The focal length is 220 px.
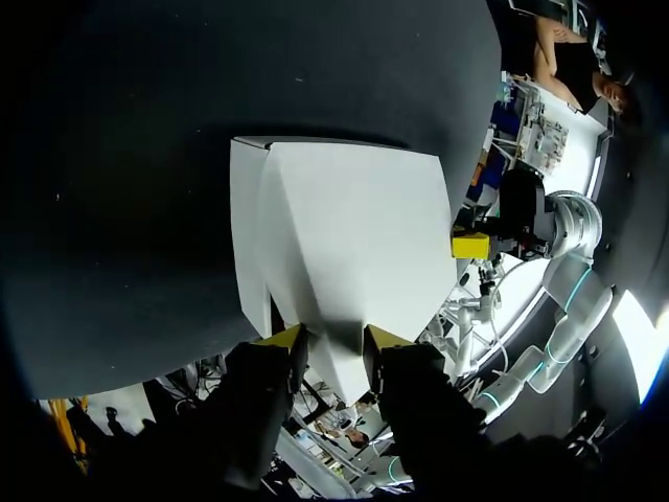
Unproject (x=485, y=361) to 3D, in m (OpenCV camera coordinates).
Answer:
(3.576, 2.770, 3.860)

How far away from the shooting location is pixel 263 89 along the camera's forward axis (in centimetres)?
9.8

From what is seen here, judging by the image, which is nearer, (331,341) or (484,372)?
(331,341)

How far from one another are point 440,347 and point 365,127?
1.764 metres

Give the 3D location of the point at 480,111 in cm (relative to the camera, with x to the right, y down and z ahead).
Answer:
(32.8, -30.7, 35.4)

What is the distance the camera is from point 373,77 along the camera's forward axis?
14.2cm

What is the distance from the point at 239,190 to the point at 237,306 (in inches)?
4.40

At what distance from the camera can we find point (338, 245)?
0.309ft

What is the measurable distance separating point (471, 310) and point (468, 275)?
2958 millimetres

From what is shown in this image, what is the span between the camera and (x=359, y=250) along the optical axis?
103mm

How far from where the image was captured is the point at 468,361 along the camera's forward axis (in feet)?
3.587

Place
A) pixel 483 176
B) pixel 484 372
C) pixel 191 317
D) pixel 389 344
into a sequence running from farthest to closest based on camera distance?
pixel 484 372 → pixel 483 176 → pixel 191 317 → pixel 389 344

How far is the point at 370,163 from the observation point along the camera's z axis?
10.7cm

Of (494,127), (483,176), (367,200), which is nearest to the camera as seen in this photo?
(367,200)

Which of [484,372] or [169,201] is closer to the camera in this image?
[169,201]

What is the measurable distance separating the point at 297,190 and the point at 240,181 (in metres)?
0.040

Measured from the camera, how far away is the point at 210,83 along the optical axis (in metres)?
0.076

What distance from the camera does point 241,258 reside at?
5.18 inches

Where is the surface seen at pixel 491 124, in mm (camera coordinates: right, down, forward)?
(2730, -2122, 2727)

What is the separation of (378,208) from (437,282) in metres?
0.115

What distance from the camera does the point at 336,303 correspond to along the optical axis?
0.095 metres

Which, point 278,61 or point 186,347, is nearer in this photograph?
point 278,61

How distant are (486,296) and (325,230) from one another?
146.8cm
